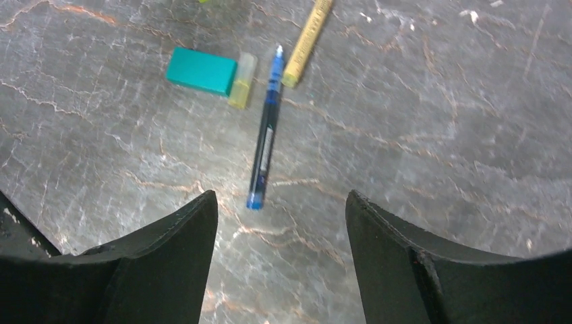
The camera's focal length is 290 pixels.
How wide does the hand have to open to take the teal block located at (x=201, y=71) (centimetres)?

about 2.6 centimetres

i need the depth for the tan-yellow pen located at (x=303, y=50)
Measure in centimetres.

about 20.7 centimetres

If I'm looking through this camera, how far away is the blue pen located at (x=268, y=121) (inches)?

about 8.2 inches

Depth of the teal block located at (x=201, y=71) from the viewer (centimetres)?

about 21.2 centimetres

